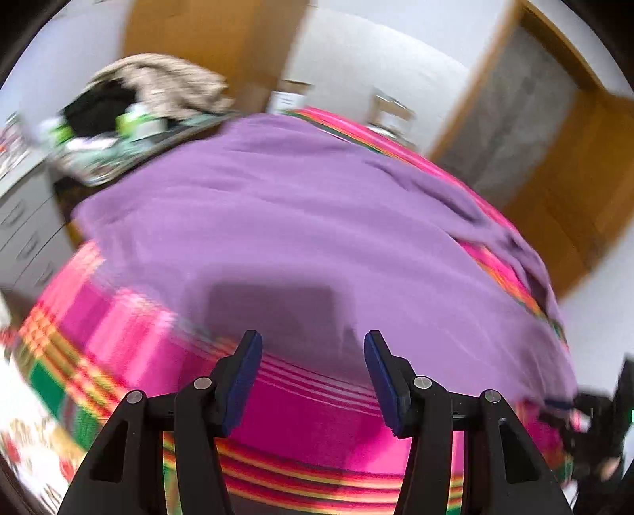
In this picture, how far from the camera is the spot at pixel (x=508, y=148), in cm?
The camera sees the spot at pixel (x=508, y=148) at a depth of 115.7 centimeters.
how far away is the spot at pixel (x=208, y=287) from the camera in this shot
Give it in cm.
The range from the camera to the spot at pixel (x=208, y=287) is 14.8 centimeters.
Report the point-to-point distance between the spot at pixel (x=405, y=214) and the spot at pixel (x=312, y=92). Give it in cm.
The spot at pixel (x=312, y=92) lies at a distance from the spot at pixel (x=405, y=214) of about 129.0 centimeters.
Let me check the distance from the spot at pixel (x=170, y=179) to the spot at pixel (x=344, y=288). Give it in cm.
The straight-line distance between the spot at pixel (x=170, y=179) and the spot at pixel (x=344, y=288) is 17.7 centimeters.
